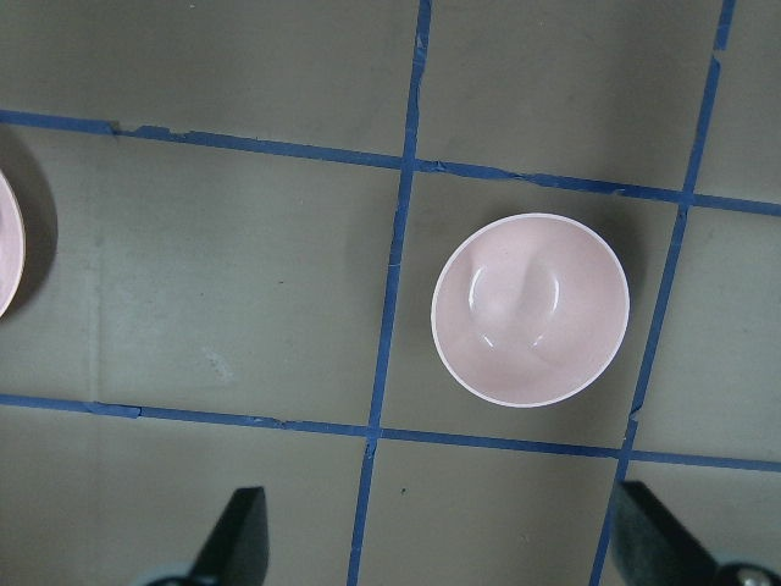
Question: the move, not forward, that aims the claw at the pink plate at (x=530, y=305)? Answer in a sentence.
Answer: 4 inches to the right and 1 inch up should do it.

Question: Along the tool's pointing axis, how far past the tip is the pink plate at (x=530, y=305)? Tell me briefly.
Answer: 13 inches along the approach axis.

